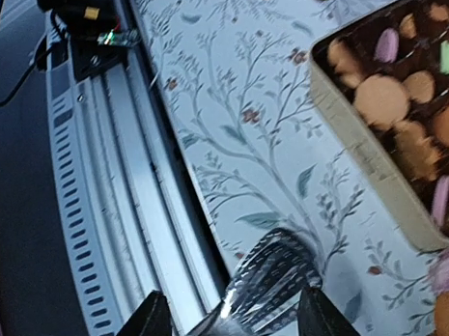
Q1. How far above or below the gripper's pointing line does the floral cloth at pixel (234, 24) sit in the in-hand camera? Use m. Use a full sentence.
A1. Seen from the wrist camera, the floral cloth at pixel (234, 24) sits off the gripper axis vertically, at 0.050 metres up.

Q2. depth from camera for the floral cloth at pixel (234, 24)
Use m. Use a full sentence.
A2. Looking through the camera, the floral cloth at pixel (234, 24) is about 0.344 metres away.

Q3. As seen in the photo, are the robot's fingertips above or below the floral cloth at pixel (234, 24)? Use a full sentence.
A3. The robot's fingertips appear below the floral cloth at pixel (234, 24) in the photo.

